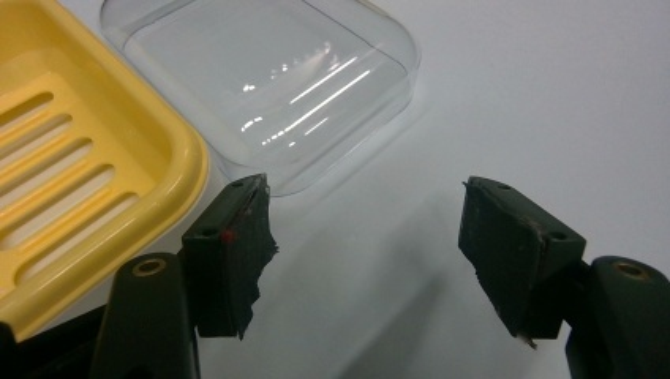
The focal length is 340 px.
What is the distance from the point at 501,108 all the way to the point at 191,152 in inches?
5.04

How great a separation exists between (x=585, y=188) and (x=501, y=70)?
6.6 cm

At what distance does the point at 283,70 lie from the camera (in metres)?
0.162

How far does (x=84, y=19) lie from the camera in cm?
18.5

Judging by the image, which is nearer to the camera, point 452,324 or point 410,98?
point 452,324

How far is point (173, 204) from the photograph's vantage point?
3.56 inches

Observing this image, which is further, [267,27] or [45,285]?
[267,27]

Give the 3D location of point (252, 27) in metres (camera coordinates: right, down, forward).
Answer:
(-0.043, -0.085, 0.178)

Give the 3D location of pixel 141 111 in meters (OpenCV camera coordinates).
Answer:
(-0.061, -0.025, 0.107)

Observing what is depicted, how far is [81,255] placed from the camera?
0.083 meters

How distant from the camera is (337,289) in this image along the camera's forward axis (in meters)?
0.113

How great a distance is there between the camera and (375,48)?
0.169m

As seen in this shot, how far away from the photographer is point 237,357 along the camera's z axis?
104mm

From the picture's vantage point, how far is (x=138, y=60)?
16.8cm

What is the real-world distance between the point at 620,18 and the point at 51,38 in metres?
0.270

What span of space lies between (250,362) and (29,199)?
0.332 ft

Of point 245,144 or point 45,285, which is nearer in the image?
point 45,285

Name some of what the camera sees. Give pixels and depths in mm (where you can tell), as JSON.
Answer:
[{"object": "yellow slotted soap dish", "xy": [71, 172], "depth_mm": 129}, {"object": "clear plastic lid", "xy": [272, 84]}]
